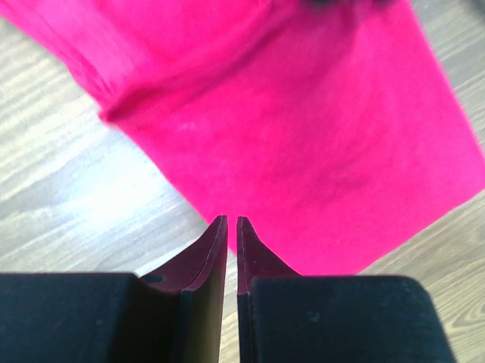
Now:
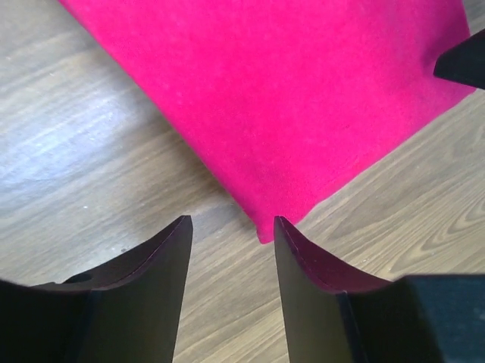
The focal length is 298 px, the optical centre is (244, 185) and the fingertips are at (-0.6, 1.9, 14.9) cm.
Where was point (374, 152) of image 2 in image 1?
[383, 247]
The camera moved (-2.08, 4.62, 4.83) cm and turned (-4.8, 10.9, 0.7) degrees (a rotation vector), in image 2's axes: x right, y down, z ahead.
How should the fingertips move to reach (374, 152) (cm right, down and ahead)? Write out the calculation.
In image 1: (383, 247)
Lens distortion: small
With the camera's turn undone = (383, 247) rotated by (4.8, -10.9, -0.7) degrees = (318, 217)
Parallax in y = 217 − 152 = 65 px
Pixels from centre = 217 − 185 = 32 px
Depth = (focal length × move down − pixels from centre × move ahead) / parallax = (298 × 4.62 − 32 × 4.83) / 65 = (1376.76 − 154.56) / 65 = 1222.2 / 65 = 18.8 cm
Right of the camera = (x − centre x) × depth / focal length = (374 − 244) × 18.8 / 298 = 8.2 cm
Down from the camera = (y − centre y) × depth / focal length = (152 − 185) × 18.8 / 298 = -2.1 cm
From the fingertips = (right, down, depth) − fingertips = (8.2, -2.1, 18.8) − (-0.6, 1.9, 14.9) = (8.8, -4.0, 3.9) cm
Between the fingers? no
